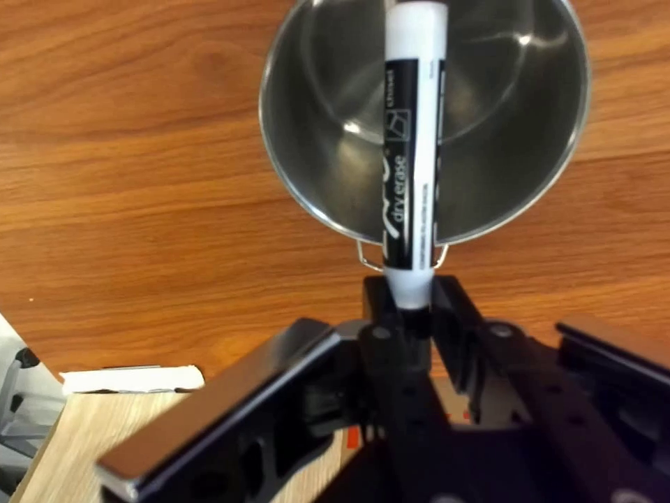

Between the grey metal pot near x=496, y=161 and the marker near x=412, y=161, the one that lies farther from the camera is the grey metal pot.
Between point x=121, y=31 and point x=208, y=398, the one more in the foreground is point x=208, y=398.
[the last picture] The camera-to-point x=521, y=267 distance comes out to 10 inches.
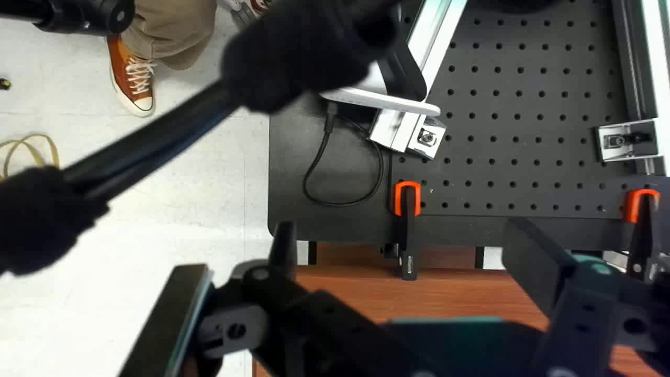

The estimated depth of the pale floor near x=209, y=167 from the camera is 48 inches.
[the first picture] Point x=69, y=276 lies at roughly 12 inches from the camera.
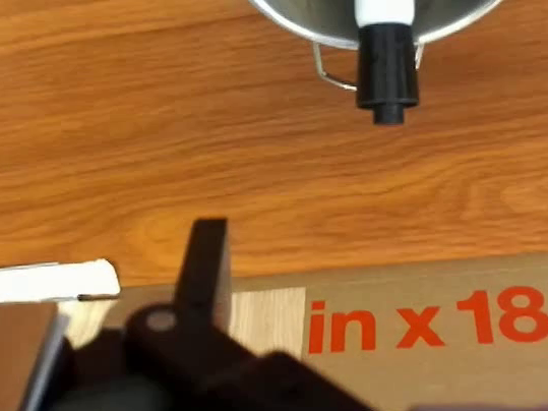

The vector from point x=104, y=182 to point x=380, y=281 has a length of 6 inches.
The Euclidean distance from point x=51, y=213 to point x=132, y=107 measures 3 inches.
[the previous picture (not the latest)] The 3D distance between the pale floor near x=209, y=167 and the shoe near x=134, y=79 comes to 13 inches.
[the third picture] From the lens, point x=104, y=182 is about 14 inches away.
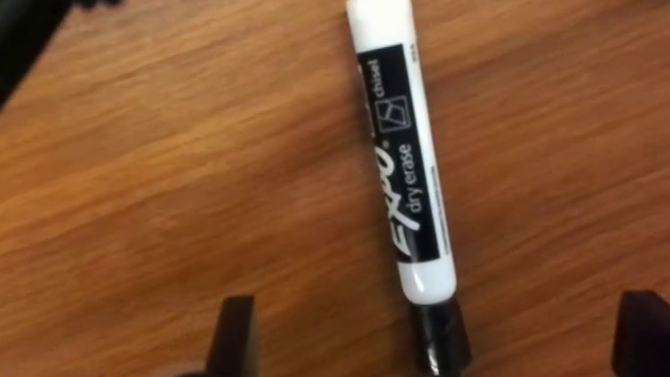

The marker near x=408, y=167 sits 8 inches from the camera.
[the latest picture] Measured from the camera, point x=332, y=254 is 8 inches away.
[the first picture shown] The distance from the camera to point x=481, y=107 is 8 inches.
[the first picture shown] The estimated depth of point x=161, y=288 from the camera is 12 inches.
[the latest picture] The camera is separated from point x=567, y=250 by 8 inches.
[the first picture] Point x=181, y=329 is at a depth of 13 inches.
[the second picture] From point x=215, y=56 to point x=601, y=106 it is 42 inches.
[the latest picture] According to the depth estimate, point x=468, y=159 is 8 inches from the camera.
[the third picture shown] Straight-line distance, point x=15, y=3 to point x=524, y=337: 10 inches.
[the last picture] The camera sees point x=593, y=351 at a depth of 8 inches.
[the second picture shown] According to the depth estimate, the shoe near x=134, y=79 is 43 inches from the camera.
